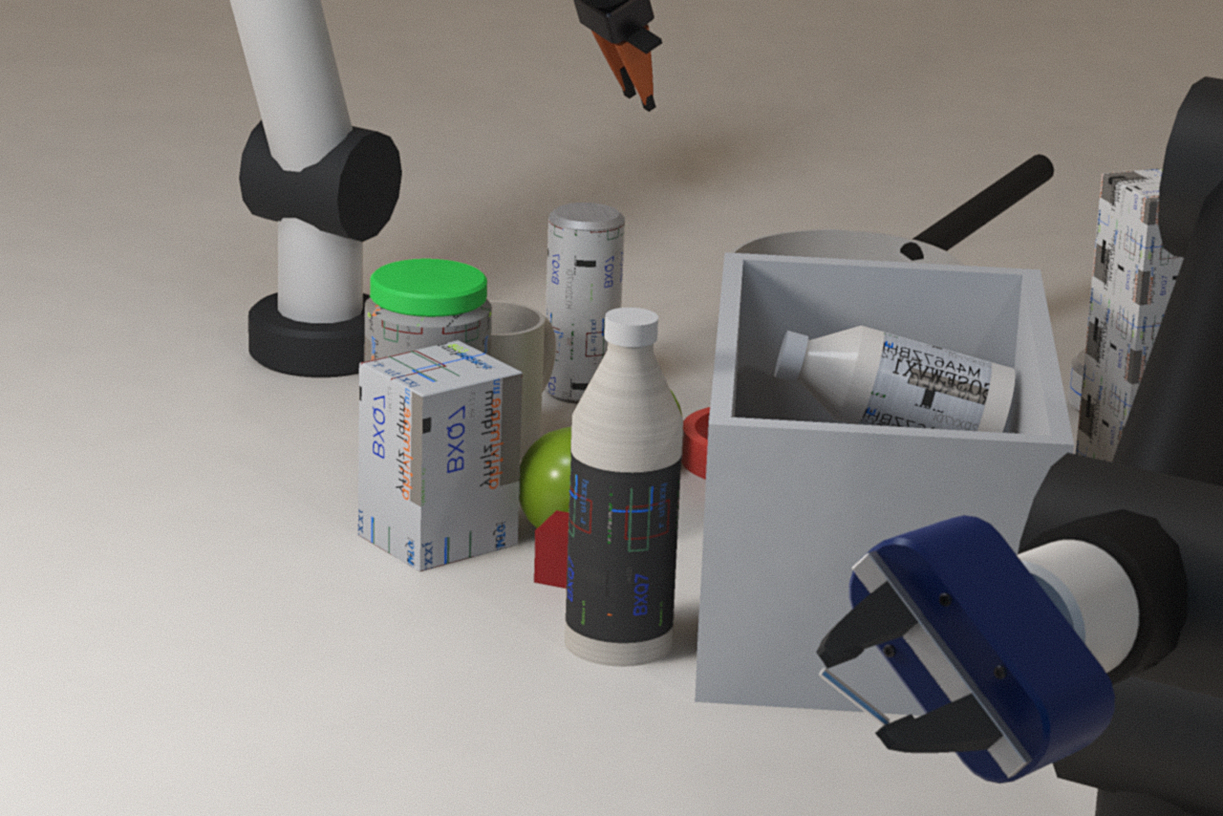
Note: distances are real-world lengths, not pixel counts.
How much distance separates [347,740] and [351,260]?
1.951ft

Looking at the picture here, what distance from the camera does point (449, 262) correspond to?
209.7 cm

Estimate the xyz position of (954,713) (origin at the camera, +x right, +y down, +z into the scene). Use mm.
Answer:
(126, 112, 1188)

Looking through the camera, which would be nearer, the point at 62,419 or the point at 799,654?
the point at 799,654

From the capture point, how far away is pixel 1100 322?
6.748 feet

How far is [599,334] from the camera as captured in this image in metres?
2.251

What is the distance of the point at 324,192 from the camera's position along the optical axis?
2.249m

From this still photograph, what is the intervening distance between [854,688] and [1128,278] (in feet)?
1.166

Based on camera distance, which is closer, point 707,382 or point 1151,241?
point 1151,241

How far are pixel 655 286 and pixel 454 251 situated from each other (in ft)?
0.568

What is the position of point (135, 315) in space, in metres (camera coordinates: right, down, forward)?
(-0.354, -0.069, 2.408)

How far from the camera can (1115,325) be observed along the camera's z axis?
2.039 metres

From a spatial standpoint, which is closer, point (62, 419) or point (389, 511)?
point (389, 511)

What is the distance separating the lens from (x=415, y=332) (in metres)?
2.041

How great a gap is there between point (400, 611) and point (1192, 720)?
0.586 metres

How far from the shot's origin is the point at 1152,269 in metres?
2.003

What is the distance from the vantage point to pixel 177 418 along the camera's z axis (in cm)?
221.9

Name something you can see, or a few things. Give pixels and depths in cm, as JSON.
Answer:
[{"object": "bottle", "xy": [897, 381], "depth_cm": 198.3}]
